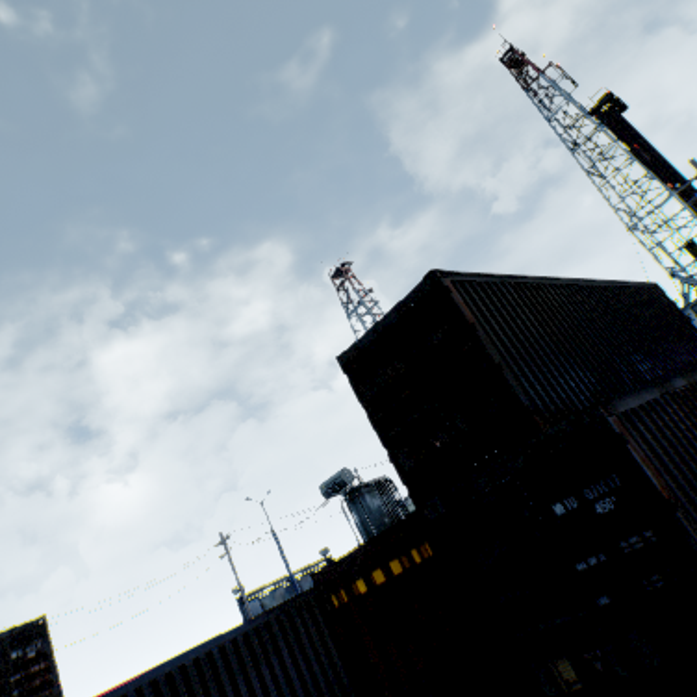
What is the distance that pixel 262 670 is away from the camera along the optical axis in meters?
12.5

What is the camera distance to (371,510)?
2976cm

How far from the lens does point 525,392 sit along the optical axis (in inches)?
351

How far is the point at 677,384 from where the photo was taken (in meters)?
8.76

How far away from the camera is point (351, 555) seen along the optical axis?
29.4 feet

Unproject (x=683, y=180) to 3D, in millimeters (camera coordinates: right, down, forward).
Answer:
(25871, -13428, 47125)

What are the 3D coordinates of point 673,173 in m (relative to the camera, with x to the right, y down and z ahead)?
(24.39, -13.57, 45.57)

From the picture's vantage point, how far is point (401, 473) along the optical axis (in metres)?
10.2

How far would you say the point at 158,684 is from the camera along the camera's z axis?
1114 cm

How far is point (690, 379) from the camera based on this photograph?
9.33 m

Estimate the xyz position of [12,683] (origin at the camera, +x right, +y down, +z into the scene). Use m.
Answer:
(-9.51, 9.23, 17.15)

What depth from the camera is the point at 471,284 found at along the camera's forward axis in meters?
10.2

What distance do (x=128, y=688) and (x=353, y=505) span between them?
19.6 metres
